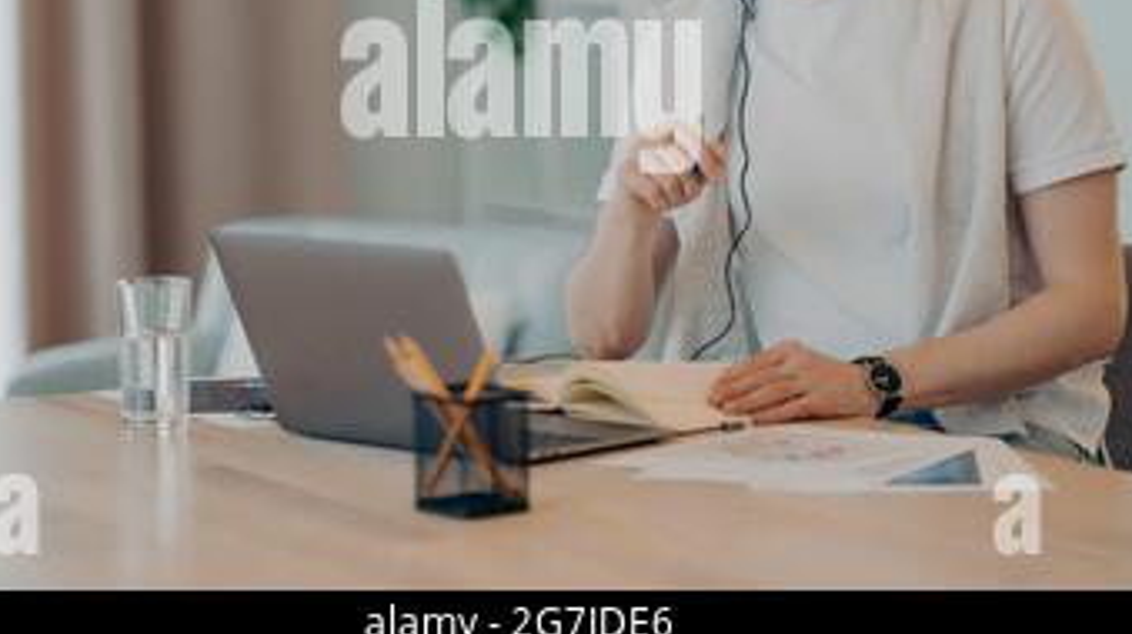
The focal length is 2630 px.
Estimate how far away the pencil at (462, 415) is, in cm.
181.5
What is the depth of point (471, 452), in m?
1.807
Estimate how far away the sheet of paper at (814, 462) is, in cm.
196.7
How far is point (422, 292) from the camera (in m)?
2.037
